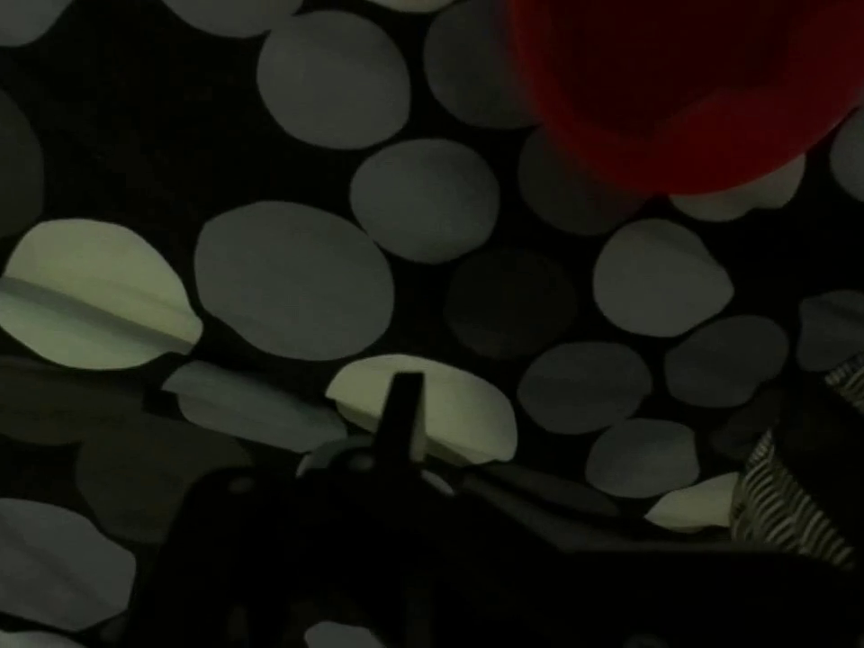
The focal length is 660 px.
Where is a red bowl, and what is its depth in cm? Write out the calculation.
Pixel: (689, 91)
Edge pixels: (531, 97), (858, 97)
Span in pixels = 858 - 531 = 327 px
True span ~ 11.0 cm
Distance = focal length * true span / span in pixels = 660 * 11.0 / 327 = 22.2 cm
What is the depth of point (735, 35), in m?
0.229
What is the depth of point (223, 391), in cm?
30.4
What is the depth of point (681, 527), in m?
0.323
